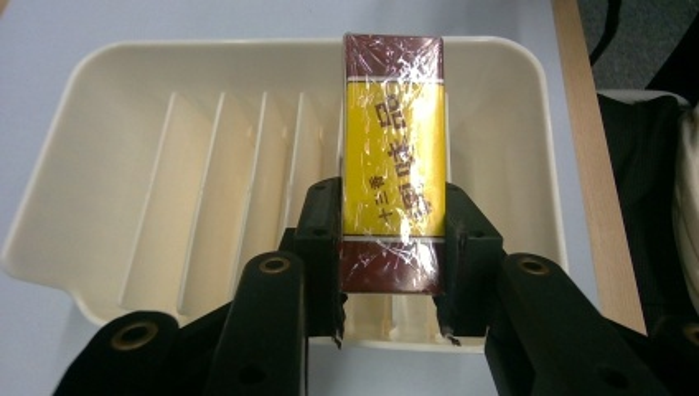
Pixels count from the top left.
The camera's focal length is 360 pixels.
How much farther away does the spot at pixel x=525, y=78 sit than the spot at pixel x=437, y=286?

8.2cm.

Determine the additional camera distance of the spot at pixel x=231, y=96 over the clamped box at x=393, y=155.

12.3cm.

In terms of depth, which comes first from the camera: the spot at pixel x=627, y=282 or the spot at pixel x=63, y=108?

The spot at pixel x=63, y=108.

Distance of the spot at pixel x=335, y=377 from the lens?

20.8cm.

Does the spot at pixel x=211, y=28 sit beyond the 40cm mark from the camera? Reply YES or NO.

NO.

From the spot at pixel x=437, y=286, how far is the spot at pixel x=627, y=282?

20.9cm.

